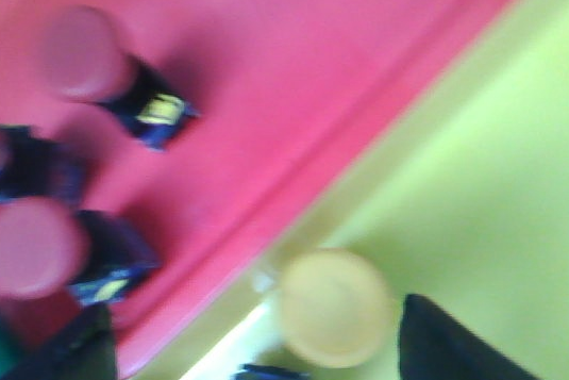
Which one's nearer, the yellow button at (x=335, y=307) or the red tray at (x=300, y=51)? The yellow button.
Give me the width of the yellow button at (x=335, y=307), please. Approximately 0.037 meters.
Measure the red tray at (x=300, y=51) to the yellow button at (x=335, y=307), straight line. The distance is about 0.144 meters.
